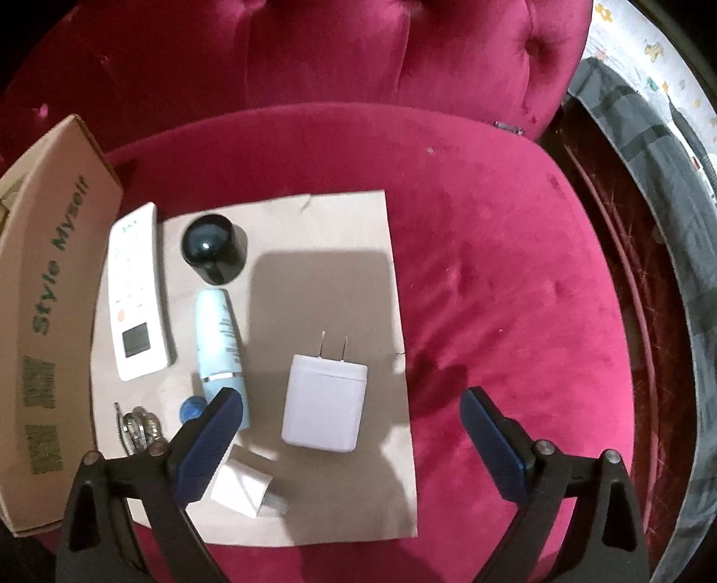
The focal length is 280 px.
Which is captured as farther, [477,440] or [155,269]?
[155,269]

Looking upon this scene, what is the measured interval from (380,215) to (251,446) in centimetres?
18.1

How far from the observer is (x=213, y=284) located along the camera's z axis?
174 mm

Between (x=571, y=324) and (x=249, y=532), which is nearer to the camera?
(x=249, y=532)

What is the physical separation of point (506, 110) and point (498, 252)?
0.857 ft

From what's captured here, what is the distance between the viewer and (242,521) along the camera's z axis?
0.13 m

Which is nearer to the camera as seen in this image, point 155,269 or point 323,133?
point 155,269

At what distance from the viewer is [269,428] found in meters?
0.15

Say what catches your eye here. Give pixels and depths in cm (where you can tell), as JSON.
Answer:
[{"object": "small white adapter", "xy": [244, 491], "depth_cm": 12.0}, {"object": "pale blue tube", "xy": [220, 345], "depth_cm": 14.4}, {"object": "white plug charger", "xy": [324, 411], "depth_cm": 14.0}, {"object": "cardboard box", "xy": [49, 323]}, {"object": "black round cap", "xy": [213, 249], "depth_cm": 14.4}, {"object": "small blue tag", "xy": [192, 409], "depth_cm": 14.8}]

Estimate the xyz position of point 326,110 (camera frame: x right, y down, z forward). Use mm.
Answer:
(-31, -225, 251)

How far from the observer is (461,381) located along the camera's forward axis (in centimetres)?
17.8

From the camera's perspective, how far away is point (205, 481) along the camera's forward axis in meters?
0.07

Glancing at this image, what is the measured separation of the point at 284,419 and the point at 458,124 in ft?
1.17

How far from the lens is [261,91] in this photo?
0.24 m

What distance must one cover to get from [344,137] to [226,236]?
0.16 m

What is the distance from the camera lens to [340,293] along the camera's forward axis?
0.589ft

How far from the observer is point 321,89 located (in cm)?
24.9

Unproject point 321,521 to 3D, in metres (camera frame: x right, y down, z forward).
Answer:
(-0.021, 0.136, 0.138)
